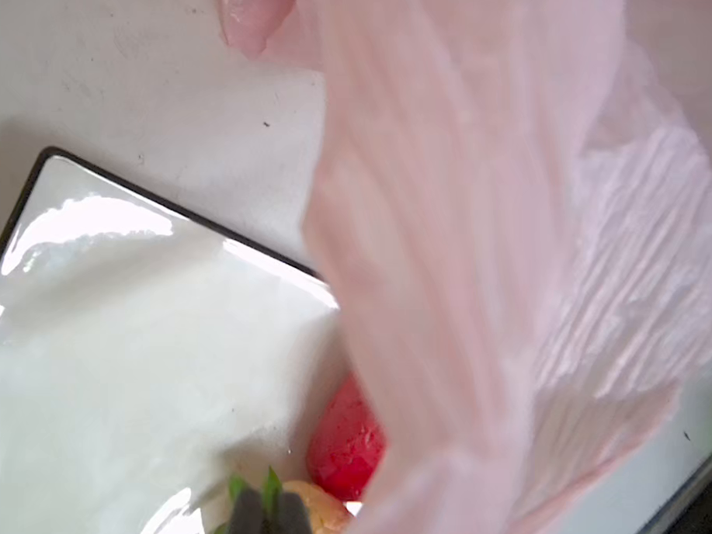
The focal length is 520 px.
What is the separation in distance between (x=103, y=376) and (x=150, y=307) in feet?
0.100

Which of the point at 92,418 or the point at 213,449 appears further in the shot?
the point at 213,449

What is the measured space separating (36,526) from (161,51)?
7.29 inches

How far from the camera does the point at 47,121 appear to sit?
18.9 centimetres

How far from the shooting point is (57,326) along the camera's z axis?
0.185 meters

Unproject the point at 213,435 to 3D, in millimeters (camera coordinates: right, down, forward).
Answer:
(-63, 68, 223)

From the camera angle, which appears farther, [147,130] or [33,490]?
[147,130]

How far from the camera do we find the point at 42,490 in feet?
0.611

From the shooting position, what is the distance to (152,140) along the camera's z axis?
0.211 metres

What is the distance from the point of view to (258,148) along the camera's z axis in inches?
9.32

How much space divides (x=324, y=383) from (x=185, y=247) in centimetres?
9.1

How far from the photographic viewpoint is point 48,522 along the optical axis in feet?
0.617

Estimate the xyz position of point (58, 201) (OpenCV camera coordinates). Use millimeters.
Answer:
(-109, -22, 175)

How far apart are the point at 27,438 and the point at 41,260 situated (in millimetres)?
63

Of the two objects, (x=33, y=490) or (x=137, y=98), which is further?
(x=137, y=98)

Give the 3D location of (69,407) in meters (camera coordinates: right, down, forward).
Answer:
(-0.111, 0.051, 0.190)

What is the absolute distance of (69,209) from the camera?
0.584ft

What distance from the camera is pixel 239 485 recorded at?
0.230m

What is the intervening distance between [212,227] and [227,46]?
8.1 cm

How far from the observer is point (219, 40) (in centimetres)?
22.6

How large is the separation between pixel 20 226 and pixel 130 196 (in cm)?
4.0
